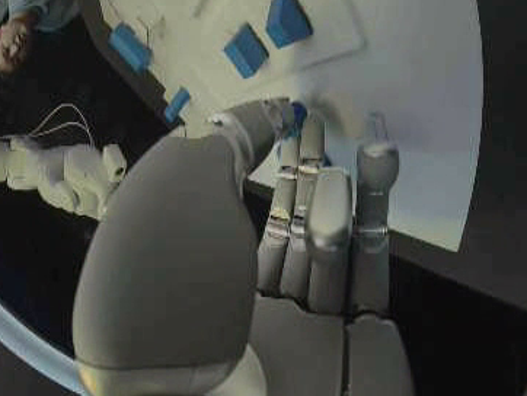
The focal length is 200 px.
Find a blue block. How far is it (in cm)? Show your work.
Position in the image: (287, 24)
Endpoints: (272, 0), (297, 41)
Span in pixels = √((297 − 272)² + (41 − 0)²) = 48 px
True span ≈ 2.0 cm
Depth = focal length × true span / span in pixels = 200 × 2.0 / 48 = 8.3 cm
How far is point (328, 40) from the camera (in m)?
0.08
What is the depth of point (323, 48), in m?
0.09
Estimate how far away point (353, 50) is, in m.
0.08
